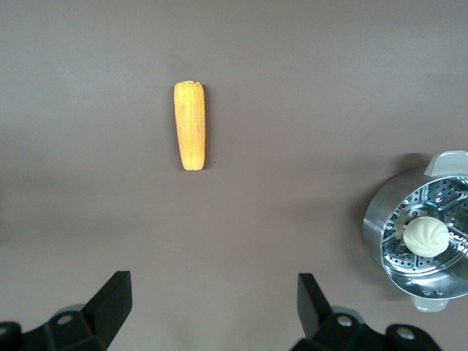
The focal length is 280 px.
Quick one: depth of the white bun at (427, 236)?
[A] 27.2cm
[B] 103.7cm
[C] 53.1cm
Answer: C
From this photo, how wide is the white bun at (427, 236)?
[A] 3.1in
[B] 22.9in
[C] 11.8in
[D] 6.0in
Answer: A
